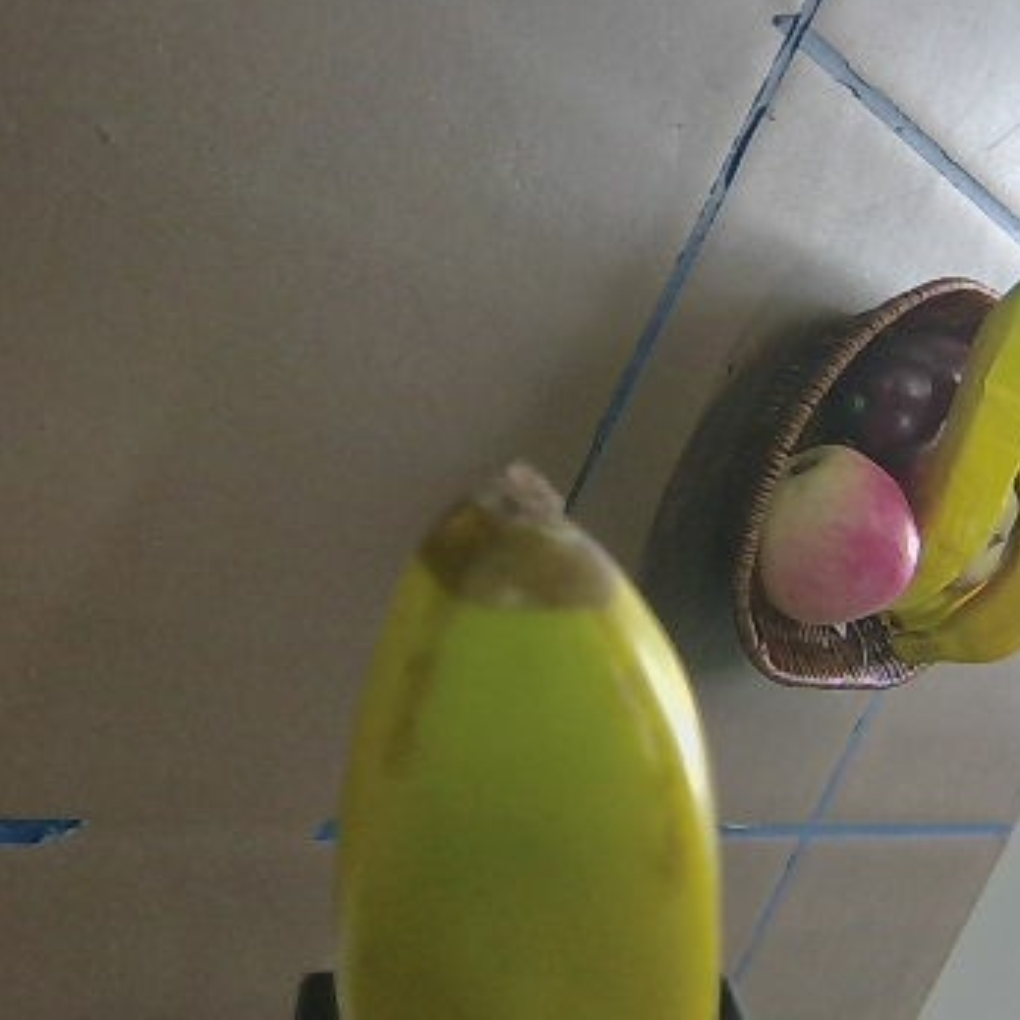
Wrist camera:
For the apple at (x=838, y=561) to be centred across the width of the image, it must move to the left.
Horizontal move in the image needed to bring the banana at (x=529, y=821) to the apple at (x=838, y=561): right.
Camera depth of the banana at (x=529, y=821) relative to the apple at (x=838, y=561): closer.
